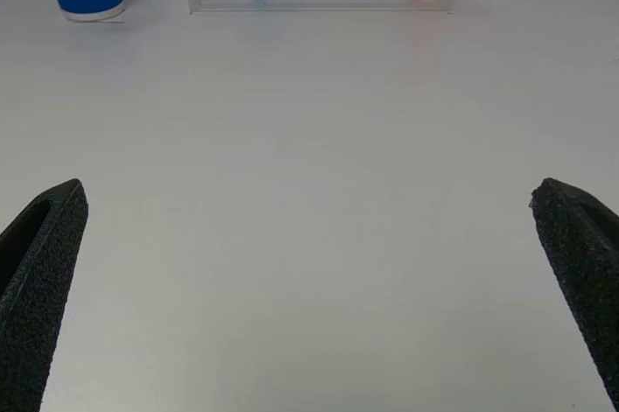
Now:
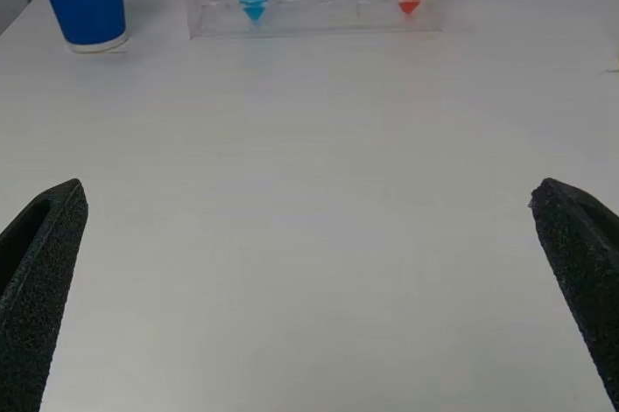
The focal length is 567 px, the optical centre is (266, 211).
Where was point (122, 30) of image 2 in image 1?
out of view
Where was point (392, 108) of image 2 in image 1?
[398, 88]
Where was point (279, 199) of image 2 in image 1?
[279, 178]
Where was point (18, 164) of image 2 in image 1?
[7, 133]
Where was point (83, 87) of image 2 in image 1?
[77, 57]
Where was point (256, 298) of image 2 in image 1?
[252, 280]
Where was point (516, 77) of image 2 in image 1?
[526, 62]
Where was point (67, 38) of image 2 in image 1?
[63, 6]
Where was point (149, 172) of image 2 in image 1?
[143, 146]
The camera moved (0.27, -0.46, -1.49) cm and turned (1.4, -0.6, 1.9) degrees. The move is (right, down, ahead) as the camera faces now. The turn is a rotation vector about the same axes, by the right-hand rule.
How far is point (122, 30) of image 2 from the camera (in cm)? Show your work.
Same point in image 1: out of view, so can't triangulate
Depth ≈ 54.0 cm
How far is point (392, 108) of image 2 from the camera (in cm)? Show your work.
Same point in image 1: (398, 88)
Lens distortion: small
Corrected for the turn = (398, 88) rotated by (-1.4, 0.6, -1.9) degrees = (400, 98)
Shift in y = 98 - 108 = -10 px
Pixels from centre = 98 - 211 = -113 px
Depth = (focal length · move down - pixels from centre · move ahead) / shift = (567 · (-0.46) - (-113) · (-1.49)) / (-10) = (-260.82 - 168.37) / (-10) = -429.19 / (-10) = 42.9 cm
